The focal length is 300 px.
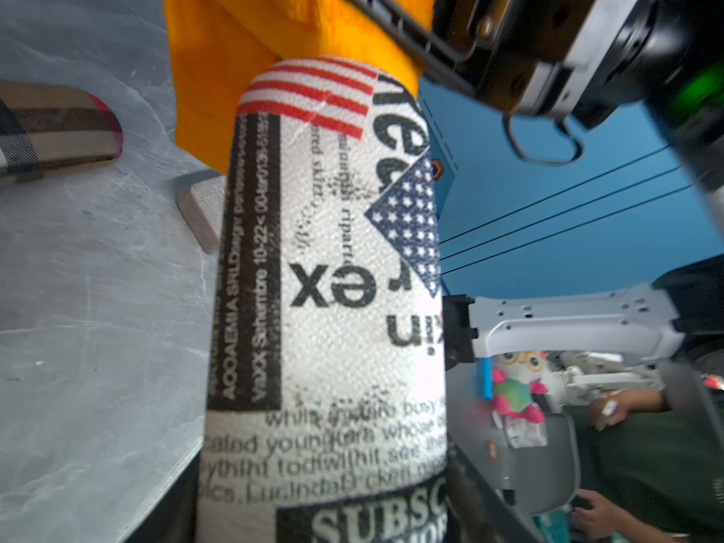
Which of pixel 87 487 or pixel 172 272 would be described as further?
pixel 172 272

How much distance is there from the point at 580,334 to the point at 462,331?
5.06 inches

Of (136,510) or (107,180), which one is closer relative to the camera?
(136,510)

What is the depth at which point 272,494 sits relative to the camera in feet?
0.207

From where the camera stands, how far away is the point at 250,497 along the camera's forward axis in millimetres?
63

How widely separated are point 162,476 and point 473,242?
0.657 m

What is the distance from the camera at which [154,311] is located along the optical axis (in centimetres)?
24.9

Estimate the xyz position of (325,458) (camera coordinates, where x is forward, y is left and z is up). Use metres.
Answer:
(0.066, 0.008, -0.038)

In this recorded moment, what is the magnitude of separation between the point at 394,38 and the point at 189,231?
26.0cm

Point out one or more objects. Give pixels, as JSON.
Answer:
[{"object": "cloth", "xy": [209, 94]}]

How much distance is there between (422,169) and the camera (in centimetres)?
8.7

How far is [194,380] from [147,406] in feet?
0.130

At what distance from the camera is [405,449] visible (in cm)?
7.3

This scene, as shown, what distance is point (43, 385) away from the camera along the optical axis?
183mm

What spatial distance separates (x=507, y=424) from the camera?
819mm

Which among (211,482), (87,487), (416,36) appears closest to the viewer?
(211,482)

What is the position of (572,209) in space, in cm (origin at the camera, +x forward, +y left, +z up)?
(60.0, -38.4, 10.8)

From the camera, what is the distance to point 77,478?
0.185m
